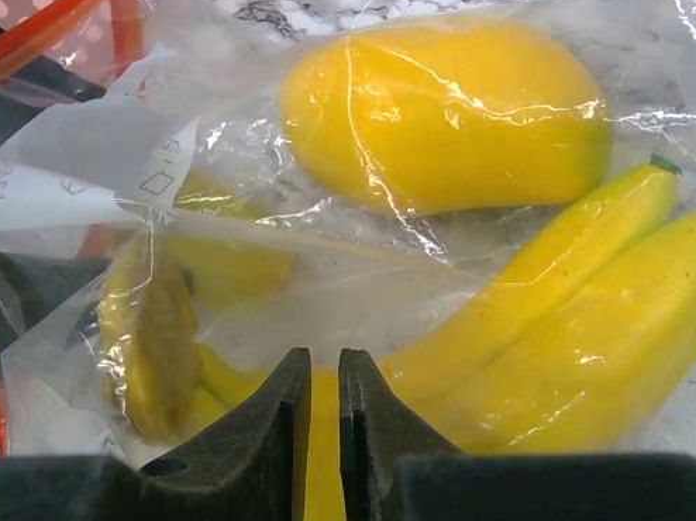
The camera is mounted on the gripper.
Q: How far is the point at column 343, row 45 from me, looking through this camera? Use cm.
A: 19.0 centimetres
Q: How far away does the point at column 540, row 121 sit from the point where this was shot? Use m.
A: 0.163 metres
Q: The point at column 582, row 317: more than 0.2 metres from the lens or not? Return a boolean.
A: false
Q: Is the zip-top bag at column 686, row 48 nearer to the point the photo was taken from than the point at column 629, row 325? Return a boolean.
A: false
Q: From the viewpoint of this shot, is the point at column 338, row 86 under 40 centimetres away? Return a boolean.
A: true
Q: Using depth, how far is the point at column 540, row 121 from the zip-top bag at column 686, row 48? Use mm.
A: 79 millimetres
